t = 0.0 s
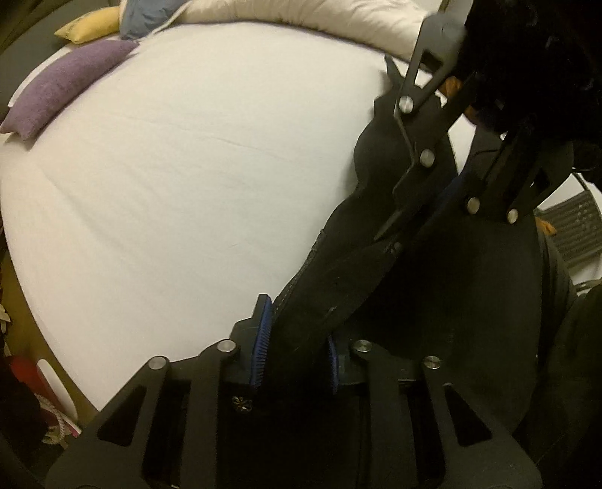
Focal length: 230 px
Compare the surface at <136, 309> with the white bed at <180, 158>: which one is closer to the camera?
The surface at <136, 309>, by the look of it.
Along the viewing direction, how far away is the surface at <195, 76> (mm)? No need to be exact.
Maybe 312 mm.
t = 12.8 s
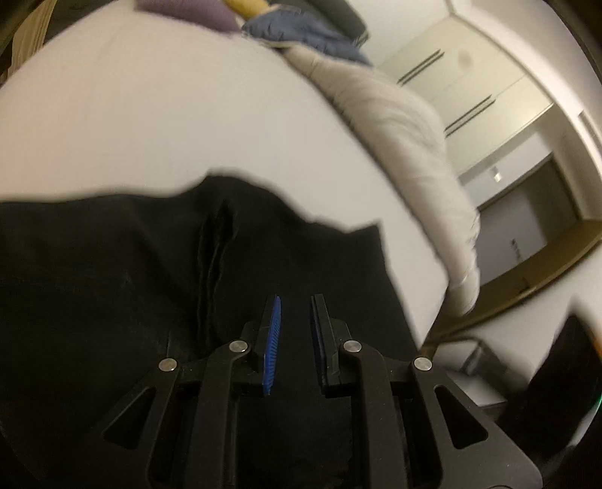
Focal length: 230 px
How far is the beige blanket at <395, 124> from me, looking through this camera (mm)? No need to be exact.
679 mm from the camera.
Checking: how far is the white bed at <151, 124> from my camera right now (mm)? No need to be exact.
190 mm.
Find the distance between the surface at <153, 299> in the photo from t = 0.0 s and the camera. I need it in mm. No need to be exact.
I'd say 168 mm.
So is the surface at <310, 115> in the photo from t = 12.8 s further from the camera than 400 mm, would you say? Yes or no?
Yes.
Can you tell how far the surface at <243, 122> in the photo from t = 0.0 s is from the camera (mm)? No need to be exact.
I'd estimate 267 mm.
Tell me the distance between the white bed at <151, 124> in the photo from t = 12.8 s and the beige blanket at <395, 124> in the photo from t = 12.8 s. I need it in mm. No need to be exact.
I get 760 mm.
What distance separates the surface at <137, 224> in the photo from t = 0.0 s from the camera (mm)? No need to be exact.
191 mm from the camera.
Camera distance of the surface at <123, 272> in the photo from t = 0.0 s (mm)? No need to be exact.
I'd say 171 mm.
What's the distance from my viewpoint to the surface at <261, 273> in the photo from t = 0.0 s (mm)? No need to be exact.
Around 194 mm.
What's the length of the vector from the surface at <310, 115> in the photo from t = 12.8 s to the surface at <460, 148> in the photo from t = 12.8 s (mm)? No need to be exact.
The distance is about 2601 mm.
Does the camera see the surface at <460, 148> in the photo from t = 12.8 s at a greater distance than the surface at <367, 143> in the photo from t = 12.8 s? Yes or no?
Yes.
